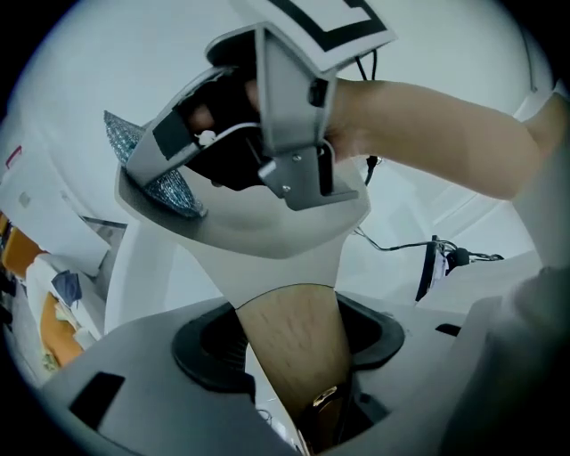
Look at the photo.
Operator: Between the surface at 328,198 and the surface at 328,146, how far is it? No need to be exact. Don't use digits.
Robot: Four centimetres.
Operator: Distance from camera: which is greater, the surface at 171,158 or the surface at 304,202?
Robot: The surface at 304,202.
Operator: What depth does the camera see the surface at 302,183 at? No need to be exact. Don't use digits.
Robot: Eleven centimetres.
